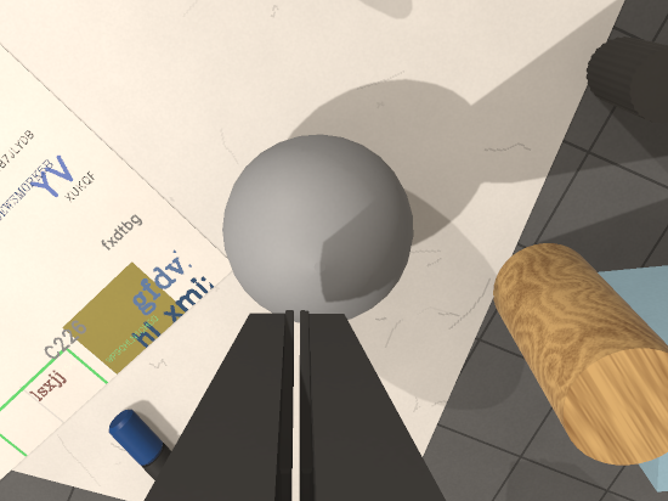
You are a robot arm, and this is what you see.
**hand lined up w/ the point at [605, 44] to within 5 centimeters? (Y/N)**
N

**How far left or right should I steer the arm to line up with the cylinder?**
right 5.6 centimeters

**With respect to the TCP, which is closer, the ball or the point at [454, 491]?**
the ball

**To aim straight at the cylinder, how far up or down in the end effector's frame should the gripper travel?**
down 0.6 centimeters

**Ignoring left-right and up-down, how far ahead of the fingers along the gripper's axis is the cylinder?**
0.6 centimeters

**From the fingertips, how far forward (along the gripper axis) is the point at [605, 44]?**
5.6 centimeters

